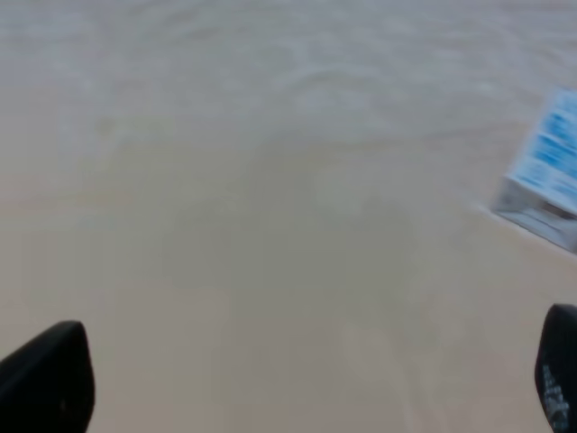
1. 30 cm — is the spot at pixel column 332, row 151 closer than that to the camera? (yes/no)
No.
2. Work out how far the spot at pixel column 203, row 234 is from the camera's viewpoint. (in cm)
38.4 cm.
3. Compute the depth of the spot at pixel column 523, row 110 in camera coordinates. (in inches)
18.2 in.
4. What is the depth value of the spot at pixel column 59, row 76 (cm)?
46.9 cm.
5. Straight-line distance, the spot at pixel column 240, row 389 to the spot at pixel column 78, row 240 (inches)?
6.1 in.
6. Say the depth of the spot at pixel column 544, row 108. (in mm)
465 mm.
